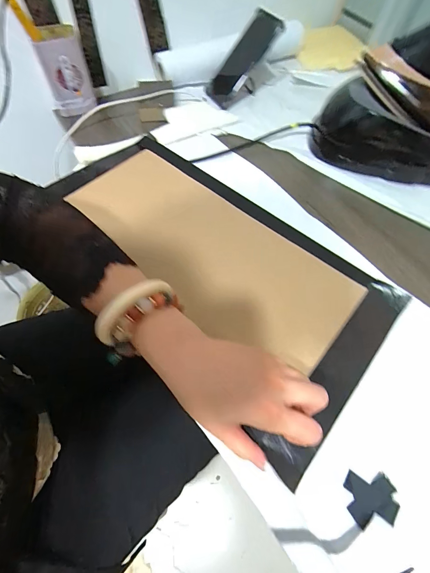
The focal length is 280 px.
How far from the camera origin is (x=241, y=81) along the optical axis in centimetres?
54.3

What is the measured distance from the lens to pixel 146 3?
21.33 inches

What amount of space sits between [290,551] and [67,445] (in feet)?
0.95

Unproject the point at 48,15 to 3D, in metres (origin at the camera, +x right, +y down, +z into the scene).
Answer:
(-0.285, -0.463, 0.487)

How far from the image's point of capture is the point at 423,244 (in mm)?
410

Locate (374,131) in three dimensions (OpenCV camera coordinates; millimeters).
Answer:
(276, -268, 491)

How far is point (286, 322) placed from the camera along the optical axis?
0.33m

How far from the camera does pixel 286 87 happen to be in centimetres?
61.2

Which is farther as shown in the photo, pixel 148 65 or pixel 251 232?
pixel 148 65

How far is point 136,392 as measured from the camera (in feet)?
1.41

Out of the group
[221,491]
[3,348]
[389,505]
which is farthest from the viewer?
[221,491]

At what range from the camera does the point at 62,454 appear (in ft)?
1.20

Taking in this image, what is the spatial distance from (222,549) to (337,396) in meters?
0.77

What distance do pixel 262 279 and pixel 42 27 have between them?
57.5 centimetres

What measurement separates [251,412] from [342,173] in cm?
43.3

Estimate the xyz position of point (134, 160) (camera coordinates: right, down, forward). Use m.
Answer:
(-0.131, -0.205, 0.462)

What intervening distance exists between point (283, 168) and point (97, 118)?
37.2 cm

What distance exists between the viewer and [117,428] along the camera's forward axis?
40.3cm

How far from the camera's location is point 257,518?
80.3 cm

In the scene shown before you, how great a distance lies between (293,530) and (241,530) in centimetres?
66.1

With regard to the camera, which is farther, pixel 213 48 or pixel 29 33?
pixel 213 48

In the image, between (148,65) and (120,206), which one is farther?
(148,65)

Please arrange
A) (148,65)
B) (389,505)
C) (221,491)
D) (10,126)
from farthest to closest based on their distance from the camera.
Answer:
(221,491) → (148,65) → (10,126) → (389,505)
